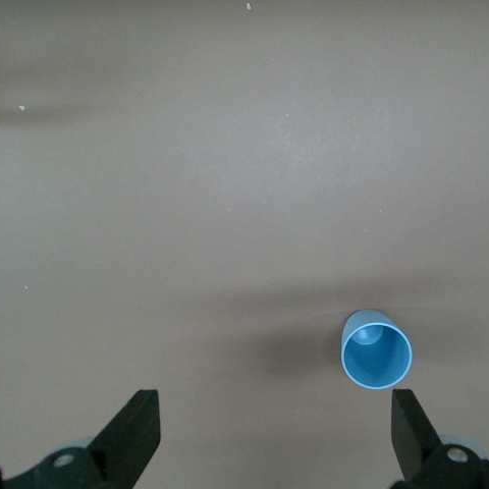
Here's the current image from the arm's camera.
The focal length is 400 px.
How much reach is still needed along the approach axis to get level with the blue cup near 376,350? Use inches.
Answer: 13.9in
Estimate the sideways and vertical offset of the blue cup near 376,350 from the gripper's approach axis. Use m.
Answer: Right: 0.109m, down: 0.105m
